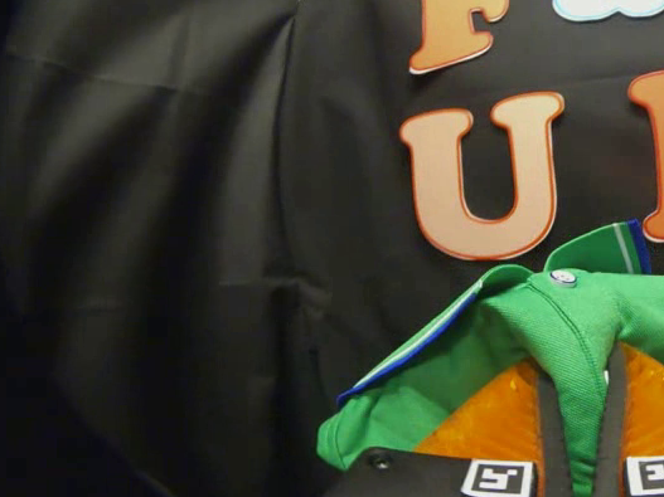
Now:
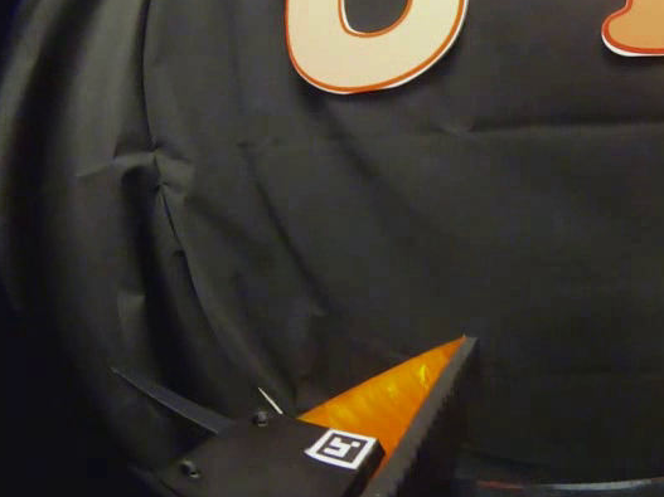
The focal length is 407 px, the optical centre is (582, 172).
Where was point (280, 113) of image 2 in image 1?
[409, 263]
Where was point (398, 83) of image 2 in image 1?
[509, 257]
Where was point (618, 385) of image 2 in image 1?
hidden
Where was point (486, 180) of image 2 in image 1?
hidden
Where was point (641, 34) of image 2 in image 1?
out of view
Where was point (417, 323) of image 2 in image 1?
hidden
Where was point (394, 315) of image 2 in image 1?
hidden
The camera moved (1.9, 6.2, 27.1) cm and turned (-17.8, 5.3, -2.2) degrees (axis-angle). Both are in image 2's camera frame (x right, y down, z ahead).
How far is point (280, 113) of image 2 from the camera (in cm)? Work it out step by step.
Match in image 1: (409, 263)
Lens distortion: too large to triangulate
Estimated depth ≈ 44.7 cm
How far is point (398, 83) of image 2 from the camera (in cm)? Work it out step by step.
Match in image 1: (509, 257)
Lens distortion: too large to triangulate
Estimated depth ≈ 42.3 cm
